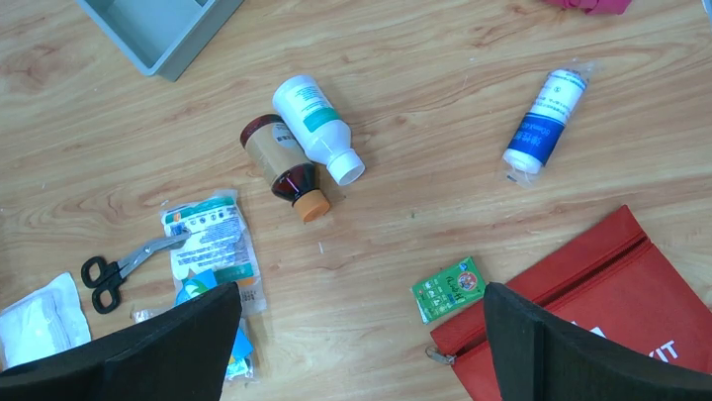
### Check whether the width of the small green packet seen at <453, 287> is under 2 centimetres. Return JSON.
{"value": false}

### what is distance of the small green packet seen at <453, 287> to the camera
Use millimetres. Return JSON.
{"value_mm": 353}

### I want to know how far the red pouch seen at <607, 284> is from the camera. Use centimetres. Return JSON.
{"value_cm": 32.4}

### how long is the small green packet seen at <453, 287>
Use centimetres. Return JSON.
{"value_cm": 5.7}

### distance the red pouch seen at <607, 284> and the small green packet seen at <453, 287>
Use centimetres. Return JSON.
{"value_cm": 11.7}

